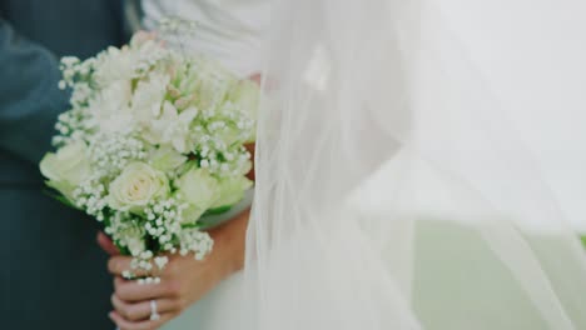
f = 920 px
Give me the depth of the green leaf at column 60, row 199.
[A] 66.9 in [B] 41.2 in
B
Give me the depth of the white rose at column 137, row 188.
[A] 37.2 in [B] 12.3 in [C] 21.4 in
A
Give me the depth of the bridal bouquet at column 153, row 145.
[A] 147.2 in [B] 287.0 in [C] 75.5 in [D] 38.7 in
D
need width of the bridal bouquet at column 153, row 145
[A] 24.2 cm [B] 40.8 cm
A
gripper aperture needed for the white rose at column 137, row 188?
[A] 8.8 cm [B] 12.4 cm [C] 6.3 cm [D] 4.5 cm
C
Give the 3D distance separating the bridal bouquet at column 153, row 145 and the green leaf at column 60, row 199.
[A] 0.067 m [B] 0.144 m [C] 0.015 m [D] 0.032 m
B
